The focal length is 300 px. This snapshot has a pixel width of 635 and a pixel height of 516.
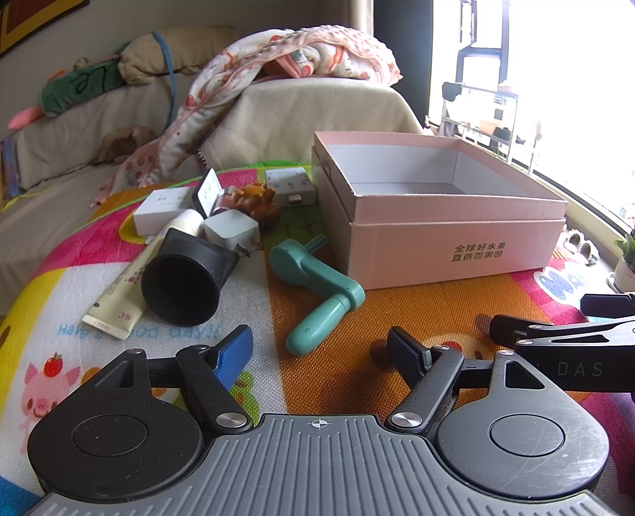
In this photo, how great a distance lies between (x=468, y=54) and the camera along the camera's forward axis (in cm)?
213.0

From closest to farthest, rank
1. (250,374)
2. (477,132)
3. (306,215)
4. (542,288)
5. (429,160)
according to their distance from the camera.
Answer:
(250,374), (542,288), (306,215), (429,160), (477,132)

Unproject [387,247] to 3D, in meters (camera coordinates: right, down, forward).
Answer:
(0.043, -0.009, 0.183)

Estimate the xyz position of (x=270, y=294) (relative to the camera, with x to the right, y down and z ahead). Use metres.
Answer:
(-0.032, 0.021, 0.196)

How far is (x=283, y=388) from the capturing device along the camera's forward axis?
13.8cm

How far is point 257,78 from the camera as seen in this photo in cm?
41.0

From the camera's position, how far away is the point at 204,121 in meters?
0.419

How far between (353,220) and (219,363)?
11.1 cm

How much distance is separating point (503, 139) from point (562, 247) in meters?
1.958

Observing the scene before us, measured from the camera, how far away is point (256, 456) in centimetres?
4.9

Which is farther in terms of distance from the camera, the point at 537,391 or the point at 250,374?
the point at 250,374

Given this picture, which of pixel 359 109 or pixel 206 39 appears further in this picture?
pixel 206 39

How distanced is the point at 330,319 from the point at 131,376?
0.106 metres

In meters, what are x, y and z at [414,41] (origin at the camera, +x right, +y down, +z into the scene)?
(0.332, -0.759, 0.775)

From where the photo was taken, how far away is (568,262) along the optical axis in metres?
0.224

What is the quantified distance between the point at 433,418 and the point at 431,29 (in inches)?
46.69

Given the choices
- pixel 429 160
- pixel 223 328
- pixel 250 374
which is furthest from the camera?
pixel 429 160

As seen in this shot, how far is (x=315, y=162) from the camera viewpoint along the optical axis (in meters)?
0.301

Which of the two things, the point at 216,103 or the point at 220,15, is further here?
the point at 220,15

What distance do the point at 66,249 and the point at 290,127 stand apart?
34.4 cm

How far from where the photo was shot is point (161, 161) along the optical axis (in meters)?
0.428

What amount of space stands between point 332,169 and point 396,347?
0.140 metres

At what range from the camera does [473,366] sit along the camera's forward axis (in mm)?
88
